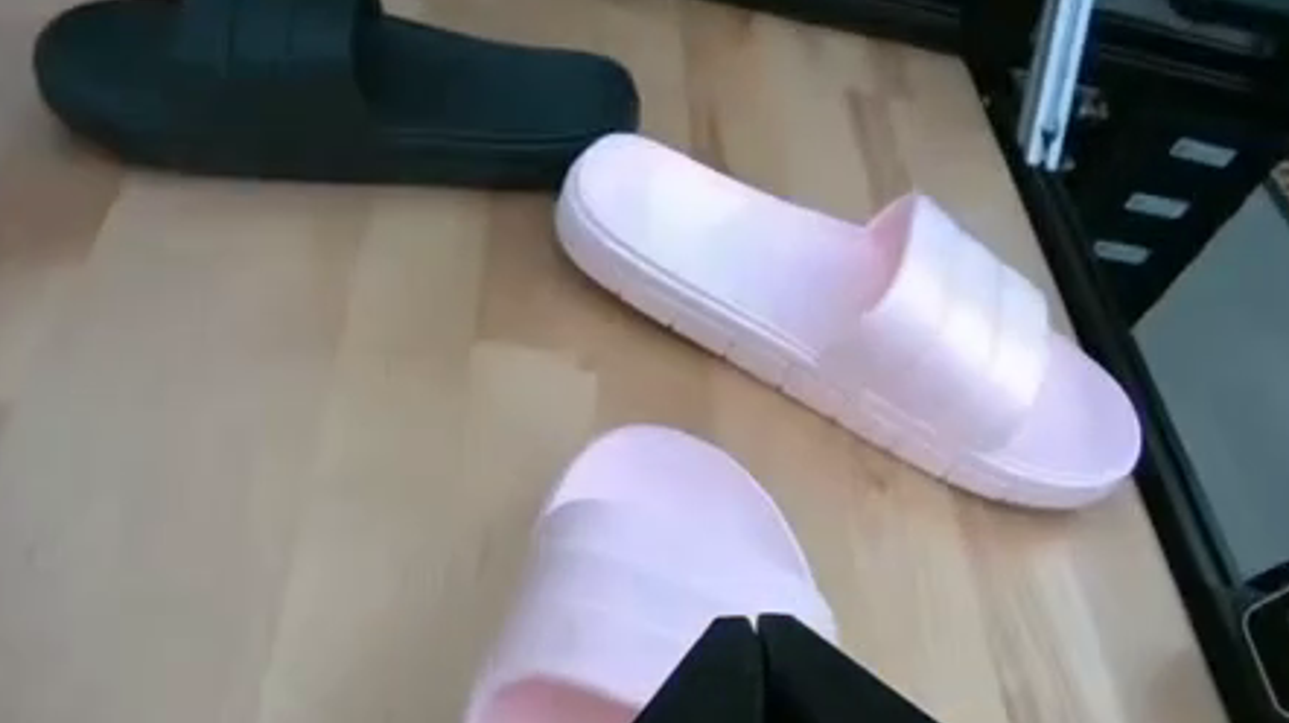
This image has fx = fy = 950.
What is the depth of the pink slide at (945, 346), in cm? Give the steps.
Actual size ≈ 24.5 cm
Endpoints: (595, 146), (1136, 456)
Apparent size = √((1136 − 595)² + (456 − 146)²) = 624 px
Depth = focal length × actual size ÷ apparent size = 950 × 24.5 ÷ 624 = 37.3 cm
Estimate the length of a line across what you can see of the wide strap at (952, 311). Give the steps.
Actual size ≈ 8.1 cm
Endpoints: (905, 429), (981, 243)
Apparent size = √((981 − 905)² + (429 − 243)²) = 201 px
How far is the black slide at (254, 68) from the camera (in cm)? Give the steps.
Actual size ≈ 23.2 cm
Endpoints: (35, 61), (630, 82)
Apparent size = √((630 − 35)² + (82 − 61)²) = 595 px
Depth = focal length × actual size ÷ apparent size = 950 × 23.2 ÷ 595 = 37.0 cm
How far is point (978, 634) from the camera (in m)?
0.336
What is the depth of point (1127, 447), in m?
0.365
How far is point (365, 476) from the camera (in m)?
0.311
